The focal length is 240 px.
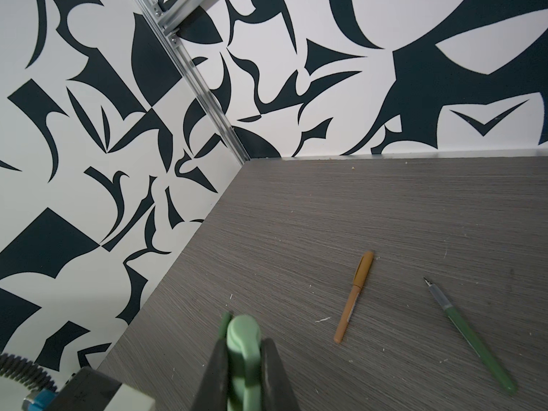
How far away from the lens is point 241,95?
0.66 meters

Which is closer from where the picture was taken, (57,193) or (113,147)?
(57,193)

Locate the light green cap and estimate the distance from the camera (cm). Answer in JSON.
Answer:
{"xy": [243, 332], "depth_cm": 8.3}

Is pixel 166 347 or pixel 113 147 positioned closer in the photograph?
pixel 166 347

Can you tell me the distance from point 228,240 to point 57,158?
0.41 meters

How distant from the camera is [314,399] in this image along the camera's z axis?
31.4 cm

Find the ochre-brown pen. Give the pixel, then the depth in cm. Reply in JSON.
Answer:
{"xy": [354, 297], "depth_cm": 36.7}

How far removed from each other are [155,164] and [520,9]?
27.28 inches

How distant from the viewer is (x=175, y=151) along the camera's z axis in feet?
2.20

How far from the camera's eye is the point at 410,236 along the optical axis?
0.40m

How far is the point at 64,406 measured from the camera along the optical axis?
4.00 inches

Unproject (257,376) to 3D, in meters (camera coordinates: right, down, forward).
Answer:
(-0.006, 0.052, 0.078)

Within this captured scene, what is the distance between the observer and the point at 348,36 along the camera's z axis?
0.44 m

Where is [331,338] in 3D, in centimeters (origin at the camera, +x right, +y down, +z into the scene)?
(7.9, 17.6, 35.2)

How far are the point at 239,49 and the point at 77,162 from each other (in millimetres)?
438

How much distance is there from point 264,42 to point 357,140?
28.4 centimetres

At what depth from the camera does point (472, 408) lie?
10.29 inches

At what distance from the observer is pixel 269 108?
641 mm
